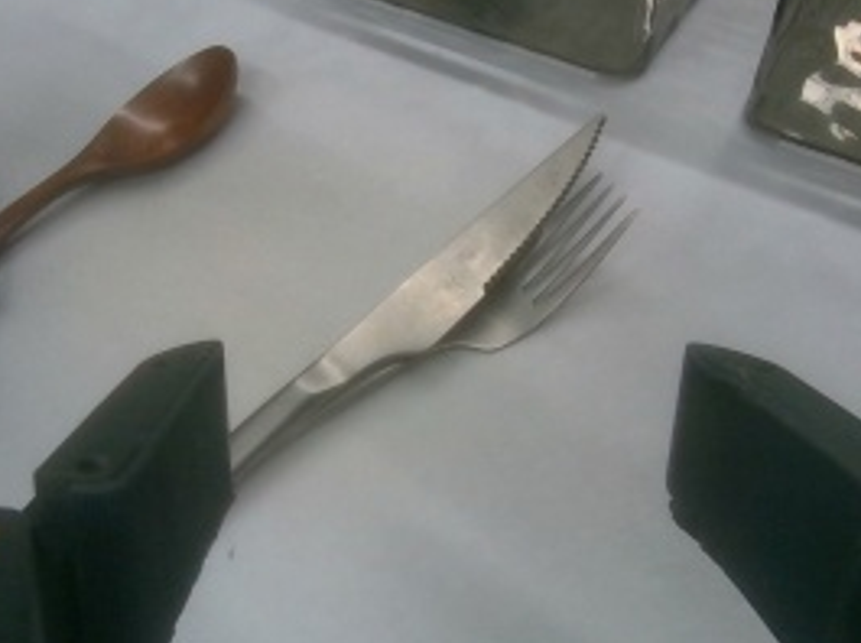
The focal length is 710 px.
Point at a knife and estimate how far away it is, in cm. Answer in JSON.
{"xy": [440, 293], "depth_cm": 20.9}
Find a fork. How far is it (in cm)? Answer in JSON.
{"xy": [557, 261], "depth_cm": 22.3}
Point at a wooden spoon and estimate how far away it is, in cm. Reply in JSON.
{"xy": [173, 115], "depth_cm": 26.5}
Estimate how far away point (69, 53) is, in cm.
32.2
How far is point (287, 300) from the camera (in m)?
0.235
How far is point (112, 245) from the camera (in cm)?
26.1
